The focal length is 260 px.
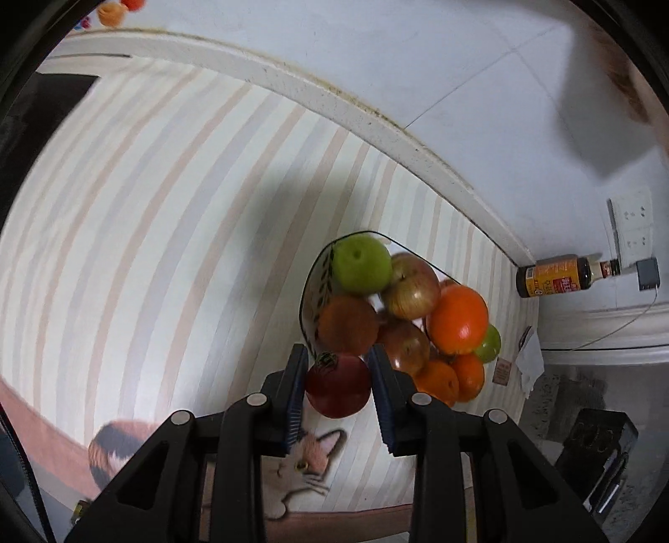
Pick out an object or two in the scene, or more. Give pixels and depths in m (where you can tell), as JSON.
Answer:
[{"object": "crumpled paper", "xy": [529, 359], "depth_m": 0.416}, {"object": "striped tablecloth", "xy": [146, 250], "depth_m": 0.183}, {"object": "socket", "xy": [634, 227]}, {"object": "green apple", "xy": [361, 262], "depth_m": 0.207}, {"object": "plate", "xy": [308, 287], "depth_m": 0.216}, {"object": "small card", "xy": [502, 372], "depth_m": 0.392}]

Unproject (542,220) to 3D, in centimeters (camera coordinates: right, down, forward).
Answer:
(34.5, -10.6, 31.8)

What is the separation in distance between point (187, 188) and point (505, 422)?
0.914ft

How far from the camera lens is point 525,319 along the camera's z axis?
1.481 ft

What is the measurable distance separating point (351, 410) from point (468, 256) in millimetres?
343

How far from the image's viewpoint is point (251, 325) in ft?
0.720

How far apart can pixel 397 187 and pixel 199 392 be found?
32.7cm

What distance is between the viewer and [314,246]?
0.255 m

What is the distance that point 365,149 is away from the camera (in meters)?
0.301

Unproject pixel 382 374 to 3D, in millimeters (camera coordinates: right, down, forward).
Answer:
(19, 37, 98)

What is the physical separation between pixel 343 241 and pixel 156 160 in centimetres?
20.8

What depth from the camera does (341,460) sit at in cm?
23.8

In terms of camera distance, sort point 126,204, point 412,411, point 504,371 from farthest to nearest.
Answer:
point 504,371
point 126,204
point 412,411

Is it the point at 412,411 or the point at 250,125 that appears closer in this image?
the point at 412,411

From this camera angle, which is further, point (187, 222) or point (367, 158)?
point (367, 158)

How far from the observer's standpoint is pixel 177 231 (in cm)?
19.8

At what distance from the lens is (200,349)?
19.6 centimetres

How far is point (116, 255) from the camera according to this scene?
167 millimetres
